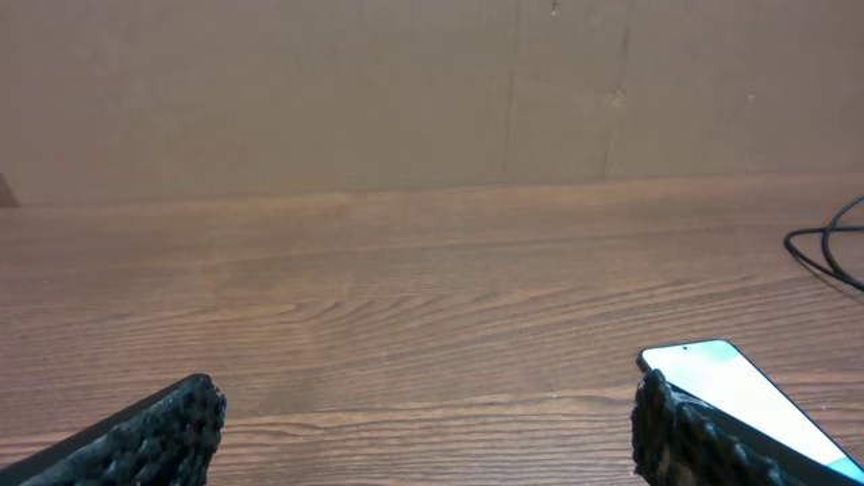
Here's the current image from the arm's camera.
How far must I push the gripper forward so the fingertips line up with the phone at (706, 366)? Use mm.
174
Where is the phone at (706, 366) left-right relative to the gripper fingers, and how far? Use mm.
right 199
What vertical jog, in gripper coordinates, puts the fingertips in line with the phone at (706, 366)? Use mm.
down 147
